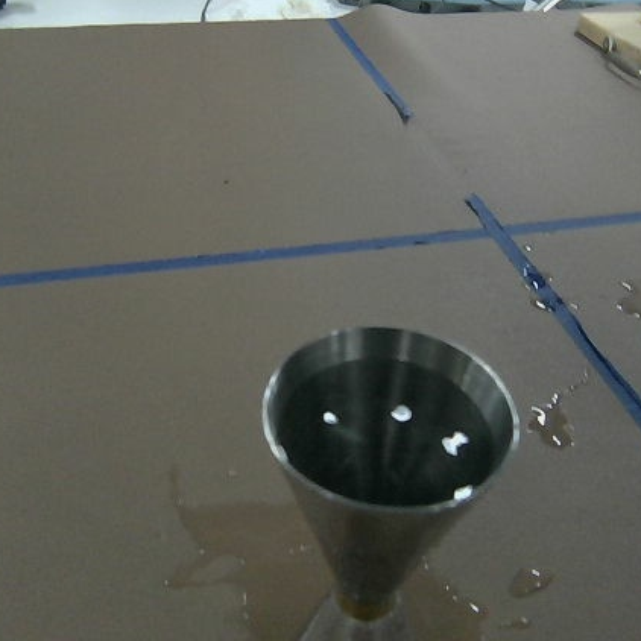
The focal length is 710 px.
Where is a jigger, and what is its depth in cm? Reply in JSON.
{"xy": [391, 427], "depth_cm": 15.0}
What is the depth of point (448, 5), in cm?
105.7
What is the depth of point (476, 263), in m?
0.374
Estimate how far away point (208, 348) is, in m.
0.314
